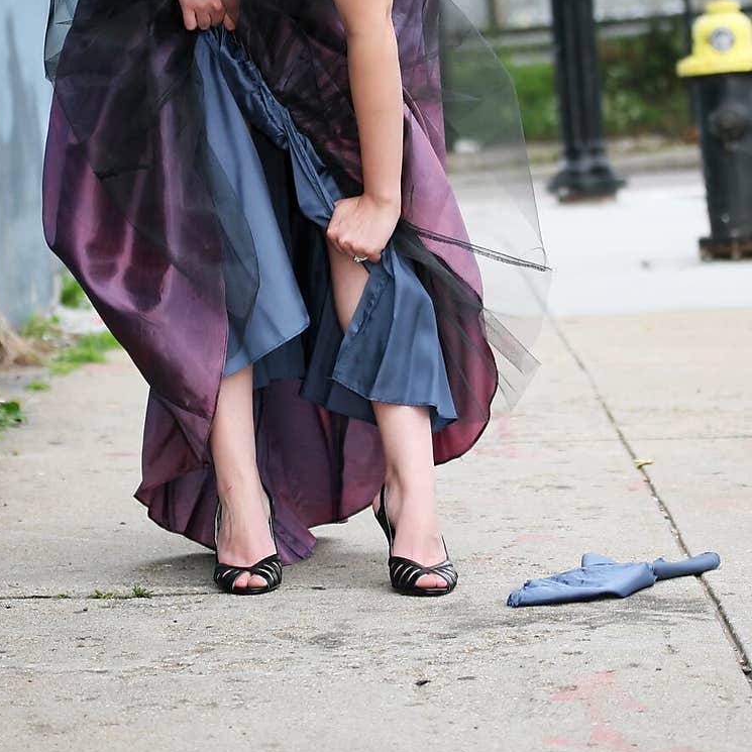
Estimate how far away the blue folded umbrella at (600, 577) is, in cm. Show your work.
Edges: (517, 589), (720, 566)
Actual span: about 34.8 cm
Span in the image = sqrt((720 - 517)^2 + (589 - 566)^2) = 204 px
Focal length: about 1750 px
Distance from the camera = focal length * actual span / span in the image = 1750 * 34.8 / 204 = 298.5 cm
